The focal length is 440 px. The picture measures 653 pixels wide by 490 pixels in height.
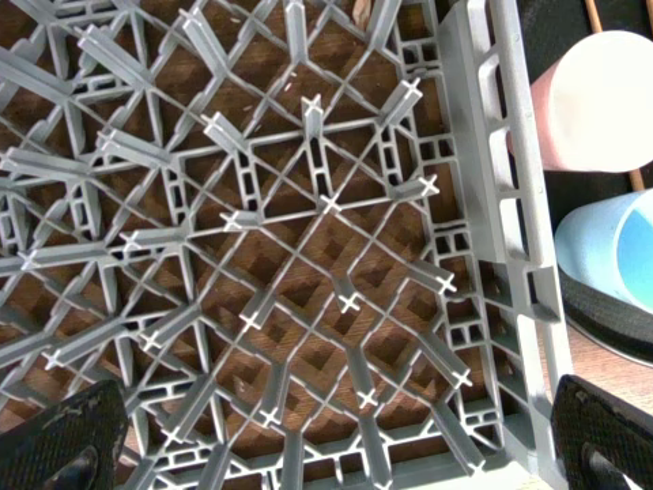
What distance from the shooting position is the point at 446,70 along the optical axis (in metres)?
0.30

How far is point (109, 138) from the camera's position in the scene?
0.27 m

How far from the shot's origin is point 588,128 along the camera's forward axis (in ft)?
0.78

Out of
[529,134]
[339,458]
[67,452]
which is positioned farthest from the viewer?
[339,458]

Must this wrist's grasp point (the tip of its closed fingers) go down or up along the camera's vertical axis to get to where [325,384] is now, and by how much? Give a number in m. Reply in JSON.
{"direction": "down", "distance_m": 0.069}

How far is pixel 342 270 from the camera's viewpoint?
12.57 inches

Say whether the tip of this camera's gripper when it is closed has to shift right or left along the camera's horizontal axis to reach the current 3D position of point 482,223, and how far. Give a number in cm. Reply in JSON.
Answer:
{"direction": "right", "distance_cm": 10.2}

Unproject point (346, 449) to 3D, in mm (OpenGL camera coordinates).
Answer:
(15, -148, -319)

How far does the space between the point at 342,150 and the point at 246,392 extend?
0.19 meters

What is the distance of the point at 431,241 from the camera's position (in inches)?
12.39

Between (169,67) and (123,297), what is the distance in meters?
0.16

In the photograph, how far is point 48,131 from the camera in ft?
1.00

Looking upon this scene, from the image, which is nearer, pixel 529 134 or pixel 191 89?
pixel 529 134

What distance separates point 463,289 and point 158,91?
25.4cm

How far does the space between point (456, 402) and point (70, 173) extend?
0.31 m

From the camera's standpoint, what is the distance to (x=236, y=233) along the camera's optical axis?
0.32m

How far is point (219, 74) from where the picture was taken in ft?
0.98

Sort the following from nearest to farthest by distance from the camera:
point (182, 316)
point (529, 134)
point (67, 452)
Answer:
1. point (67, 452)
2. point (529, 134)
3. point (182, 316)

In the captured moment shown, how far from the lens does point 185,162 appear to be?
0.31 m

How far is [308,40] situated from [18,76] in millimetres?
178

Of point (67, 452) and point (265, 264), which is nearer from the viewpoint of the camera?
point (67, 452)

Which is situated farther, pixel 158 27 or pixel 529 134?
pixel 158 27

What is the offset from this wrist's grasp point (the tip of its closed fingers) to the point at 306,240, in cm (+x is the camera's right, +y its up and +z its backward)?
(-1.6, 3.7, -21.8)

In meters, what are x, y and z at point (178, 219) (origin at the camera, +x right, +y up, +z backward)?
(-0.102, 0.018, -0.311)

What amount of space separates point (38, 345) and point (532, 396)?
12.74 inches

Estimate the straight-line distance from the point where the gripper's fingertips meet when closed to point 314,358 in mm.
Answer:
236

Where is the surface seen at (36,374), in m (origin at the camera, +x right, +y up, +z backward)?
(-0.204, -0.091, -0.315)
